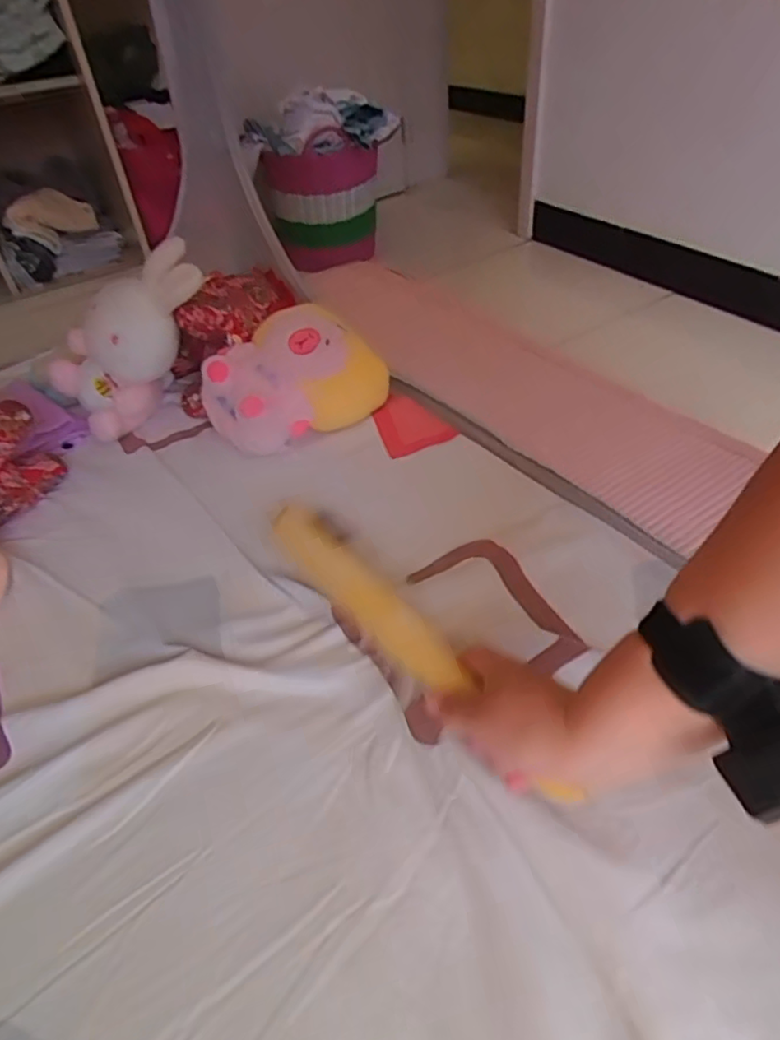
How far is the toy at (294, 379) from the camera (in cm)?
75.5
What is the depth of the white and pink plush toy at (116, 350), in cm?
76.5
